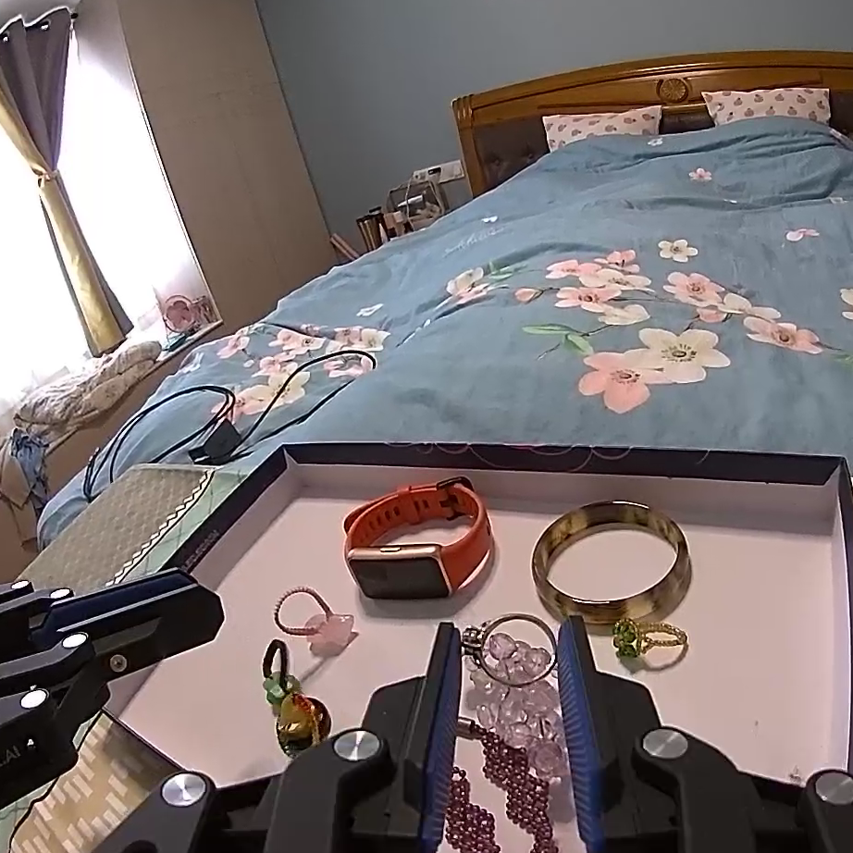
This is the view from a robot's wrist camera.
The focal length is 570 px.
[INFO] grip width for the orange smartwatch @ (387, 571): 62 mm
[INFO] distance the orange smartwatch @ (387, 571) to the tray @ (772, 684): 154 mm
